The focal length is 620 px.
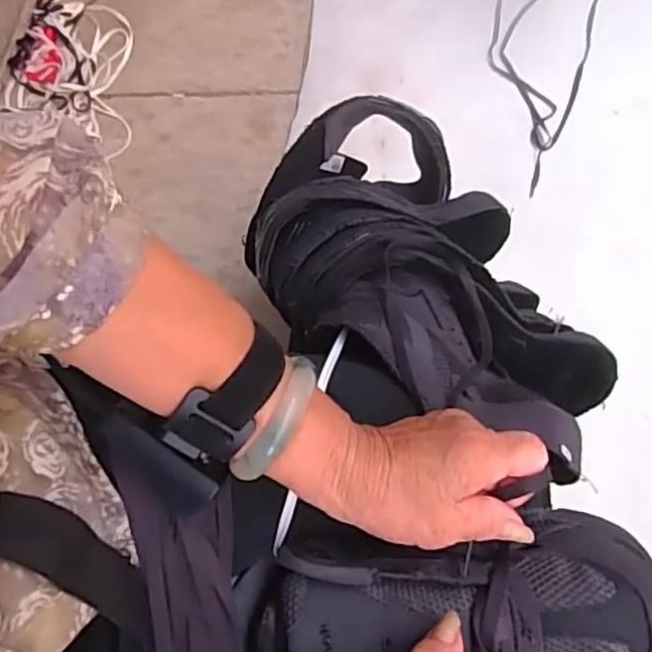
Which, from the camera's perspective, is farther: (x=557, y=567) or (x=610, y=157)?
(x=610, y=157)

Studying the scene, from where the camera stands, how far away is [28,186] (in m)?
0.234

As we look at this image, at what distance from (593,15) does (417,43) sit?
0.963ft

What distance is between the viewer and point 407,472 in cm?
30.6

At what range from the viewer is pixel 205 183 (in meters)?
0.942

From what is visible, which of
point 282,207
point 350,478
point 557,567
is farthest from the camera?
point 282,207

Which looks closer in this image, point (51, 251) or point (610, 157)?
point (51, 251)

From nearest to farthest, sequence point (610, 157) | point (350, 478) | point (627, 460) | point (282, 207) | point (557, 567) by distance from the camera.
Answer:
point (350, 478), point (557, 567), point (282, 207), point (627, 460), point (610, 157)

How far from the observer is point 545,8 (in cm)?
101.6

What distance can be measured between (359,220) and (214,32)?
72.9 centimetres

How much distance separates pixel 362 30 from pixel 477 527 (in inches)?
35.99

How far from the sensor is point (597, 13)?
1.005 meters

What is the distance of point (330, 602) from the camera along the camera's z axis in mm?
348

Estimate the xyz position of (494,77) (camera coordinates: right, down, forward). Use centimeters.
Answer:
(26.9, -40.0, 97.3)

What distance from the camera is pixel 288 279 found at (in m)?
0.536

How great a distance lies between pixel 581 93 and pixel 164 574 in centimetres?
91.0

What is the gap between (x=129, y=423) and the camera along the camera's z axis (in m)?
0.326

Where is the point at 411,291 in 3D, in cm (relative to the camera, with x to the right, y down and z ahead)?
(6.4, -2.7, 46.7)

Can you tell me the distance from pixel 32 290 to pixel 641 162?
0.892 metres

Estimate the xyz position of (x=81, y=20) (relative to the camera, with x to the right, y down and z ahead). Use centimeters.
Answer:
(-43.2, -54.0, 105.6)

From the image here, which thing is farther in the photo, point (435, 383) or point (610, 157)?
point (610, 157)

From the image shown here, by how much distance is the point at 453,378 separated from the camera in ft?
1.373

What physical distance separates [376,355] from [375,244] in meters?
0.117
